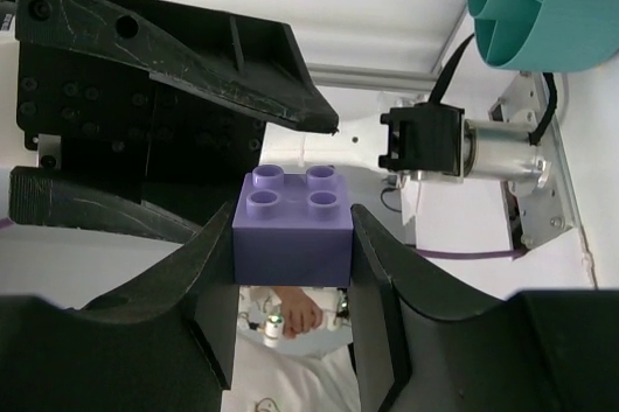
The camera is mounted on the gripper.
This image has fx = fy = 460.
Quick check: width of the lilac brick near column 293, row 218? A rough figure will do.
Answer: 0.03 m
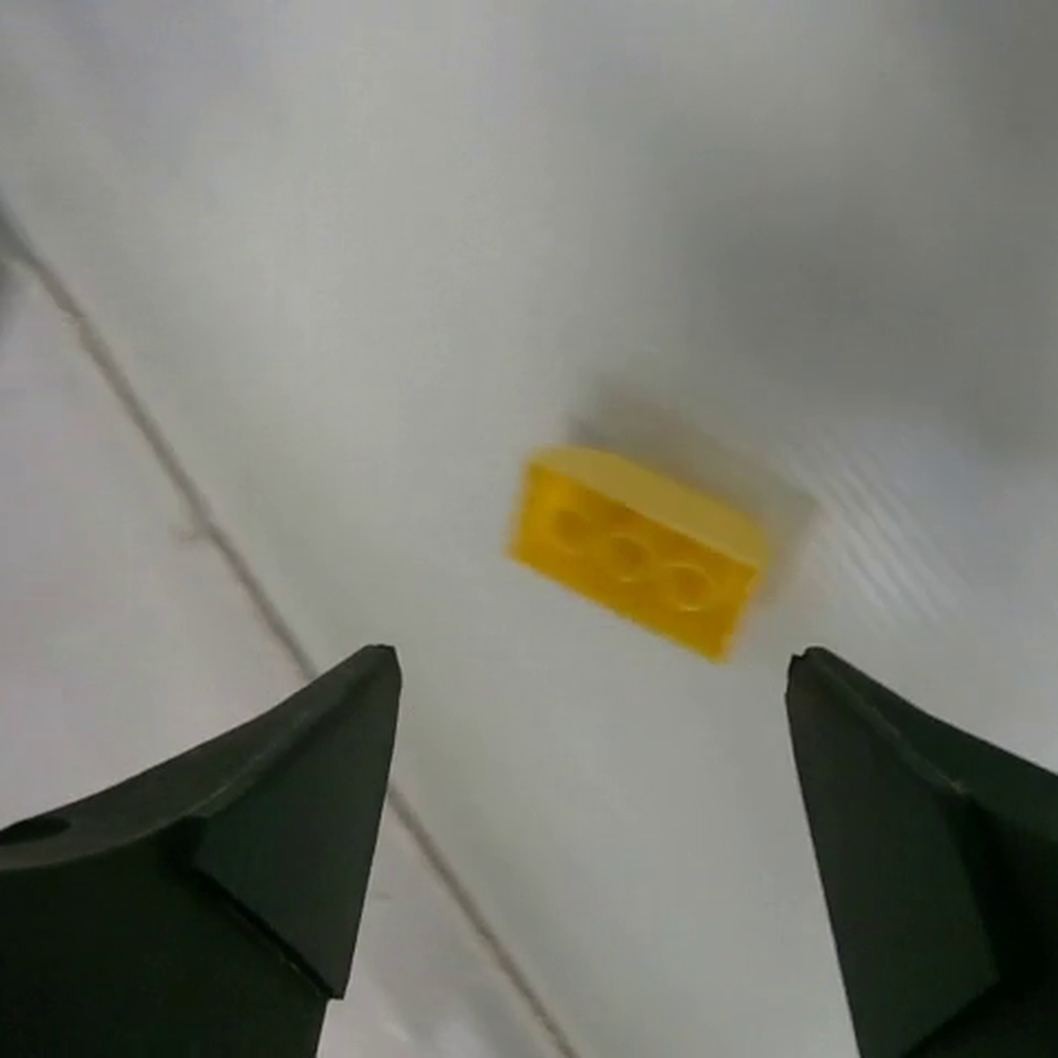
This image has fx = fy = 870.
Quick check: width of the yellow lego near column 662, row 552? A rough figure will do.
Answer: 0.04 m
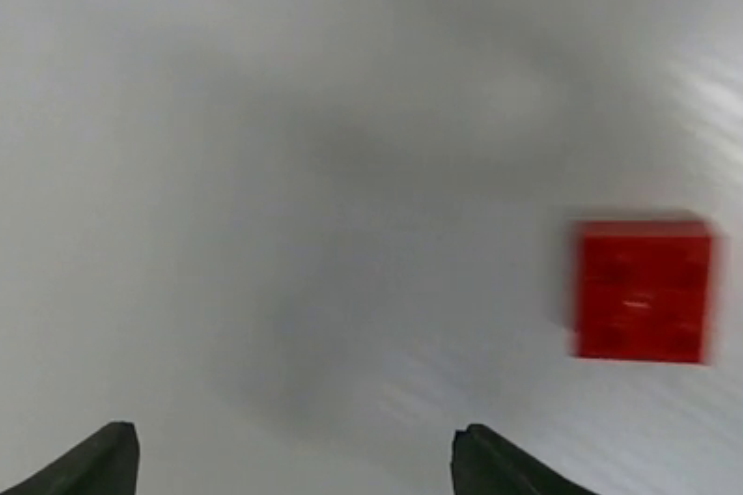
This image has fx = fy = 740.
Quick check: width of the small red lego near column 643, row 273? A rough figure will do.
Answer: 0.03 m
